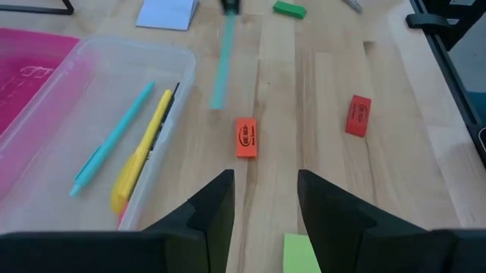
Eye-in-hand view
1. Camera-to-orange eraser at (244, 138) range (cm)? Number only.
24.3
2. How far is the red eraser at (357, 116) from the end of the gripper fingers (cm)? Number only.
18.9
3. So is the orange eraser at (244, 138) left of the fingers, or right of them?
left
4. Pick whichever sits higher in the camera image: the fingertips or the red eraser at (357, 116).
the red eraser at (357, 116)
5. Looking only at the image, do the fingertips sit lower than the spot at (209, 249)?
no
